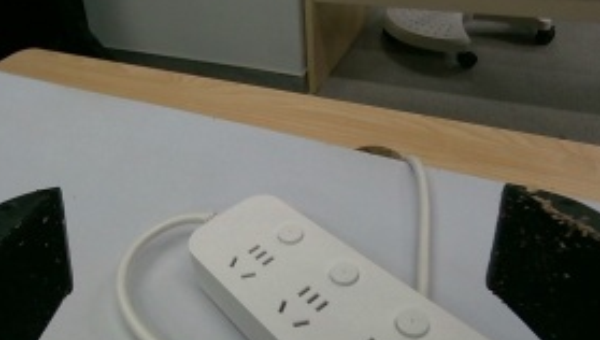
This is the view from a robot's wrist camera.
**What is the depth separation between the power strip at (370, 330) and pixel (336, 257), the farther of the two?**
0.038 metres

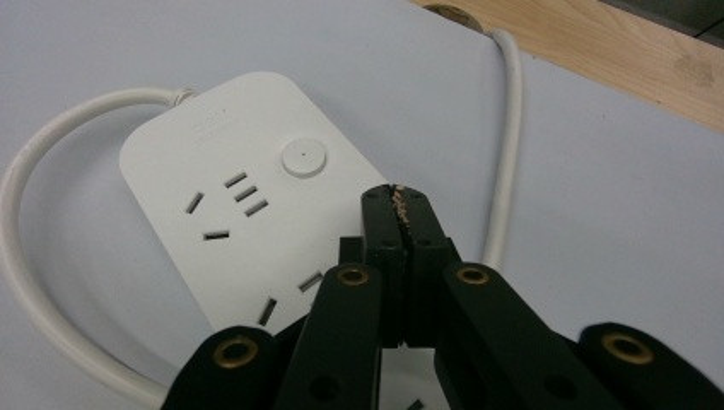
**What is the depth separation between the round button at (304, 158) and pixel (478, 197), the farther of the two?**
0.038 metres

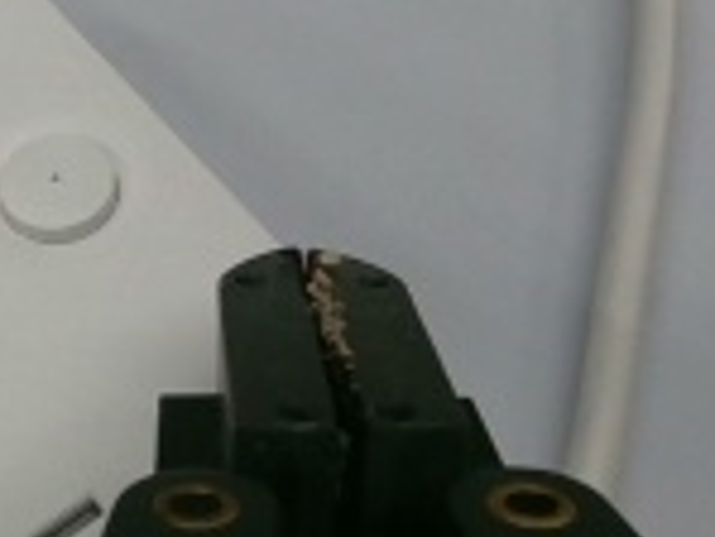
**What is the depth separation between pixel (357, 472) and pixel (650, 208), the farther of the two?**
0.087 metres

